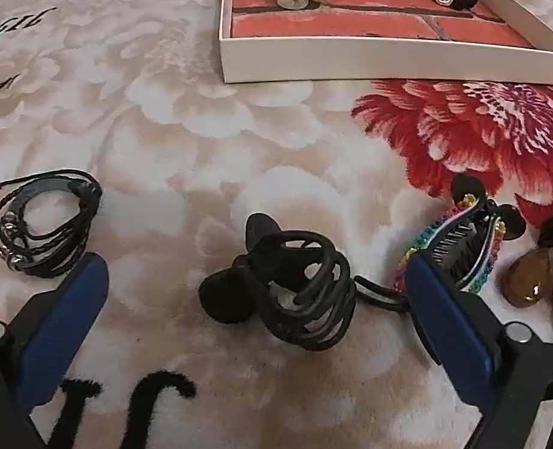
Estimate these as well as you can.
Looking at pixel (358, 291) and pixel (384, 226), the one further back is pixel (384, 226).
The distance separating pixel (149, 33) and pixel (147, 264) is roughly 232 mm.
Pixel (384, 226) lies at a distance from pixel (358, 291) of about 40 mm.
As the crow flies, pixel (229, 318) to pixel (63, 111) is 190 mm.
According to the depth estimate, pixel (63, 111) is 221 mm from the camera.
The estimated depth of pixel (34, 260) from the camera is 150 mm.
